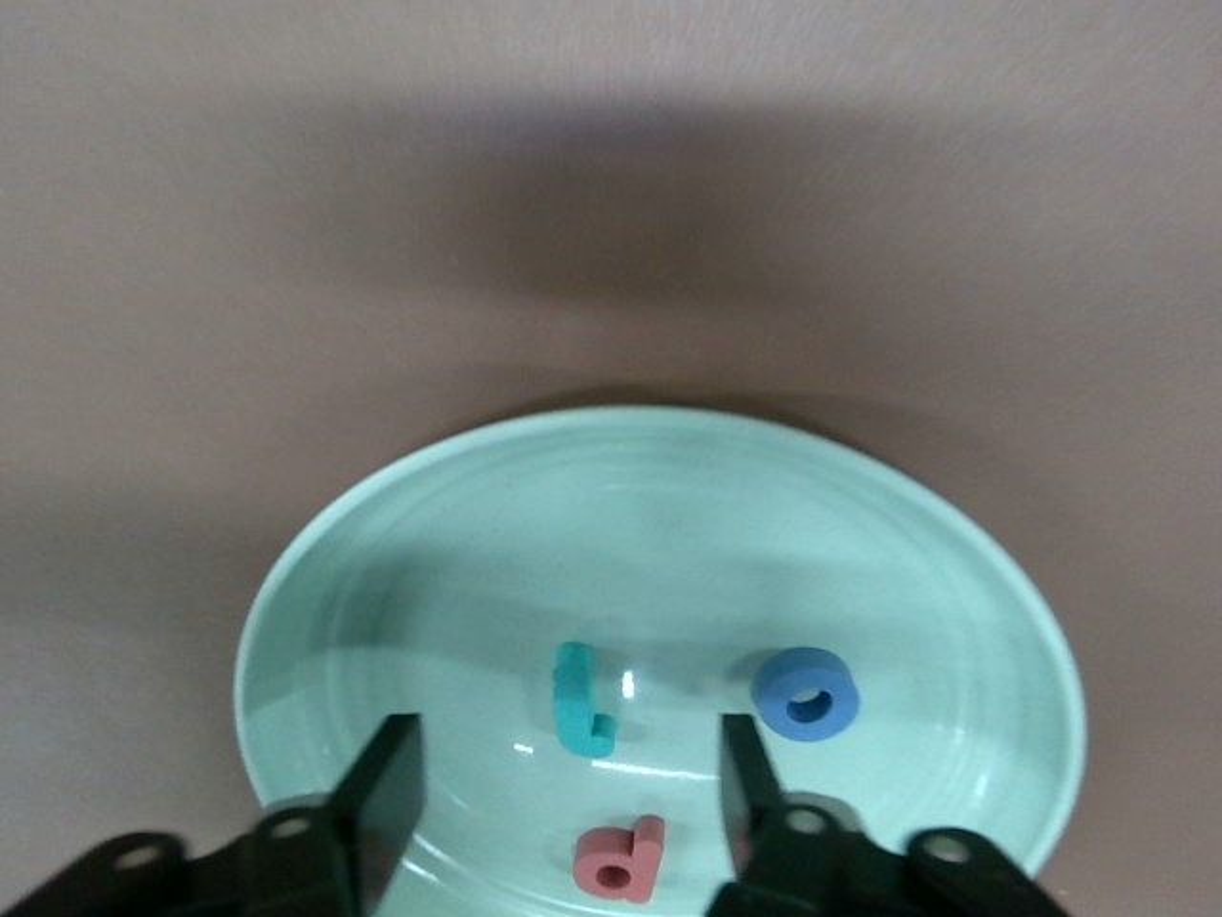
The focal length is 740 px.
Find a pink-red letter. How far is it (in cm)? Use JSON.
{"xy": [621, 858], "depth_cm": 21.1}
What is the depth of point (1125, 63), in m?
0.13
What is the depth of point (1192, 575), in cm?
17.1
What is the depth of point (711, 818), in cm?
20.8
